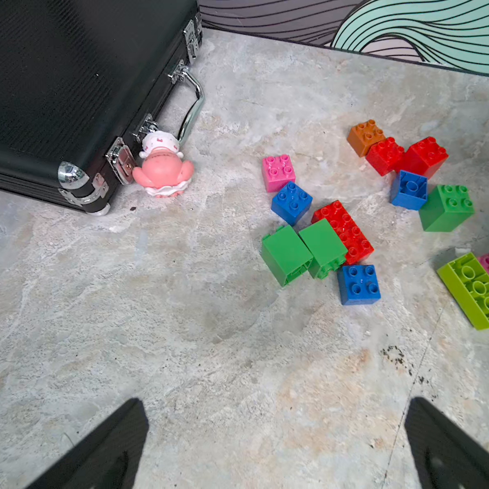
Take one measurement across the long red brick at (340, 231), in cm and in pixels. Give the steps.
Physical size ≈ 6.3 cm
Edge pixels: (322, 208), (362, 260)
Apparent size = √((362 − 322)² + (260 − 208)²) = 66 px
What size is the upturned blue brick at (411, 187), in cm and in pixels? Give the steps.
Physical size ≈ 4.0 cm
Edge pixels: (406, 208), (416, 174)
Apparent size = √((416 − 406)² + (208 − 174)²) = 35 px
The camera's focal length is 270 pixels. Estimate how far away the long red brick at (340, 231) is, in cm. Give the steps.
Depth = focal length × physical size ÷ apparent size = 270 × 6.3 ÷ 66 = 25.8 cm
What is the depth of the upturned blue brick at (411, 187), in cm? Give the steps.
Depth = focal length × physical size ÷ apparent size = 270 × 4.0 ÷ 35 = 30.9 cm
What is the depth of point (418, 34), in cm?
44.7
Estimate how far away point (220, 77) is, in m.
0.39
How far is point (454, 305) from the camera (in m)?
0.28
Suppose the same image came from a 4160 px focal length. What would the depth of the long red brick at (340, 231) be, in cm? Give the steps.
Depth = focal length × physical size ÷ apparent size = 4160 × 6.3 ÷ 66 = 397.1 cm
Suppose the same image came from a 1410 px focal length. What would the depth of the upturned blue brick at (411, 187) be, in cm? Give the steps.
Depth = focal length × physical size ÷ apparent size = 1410 × 4.0 ÷ 35 = 161.1 cm
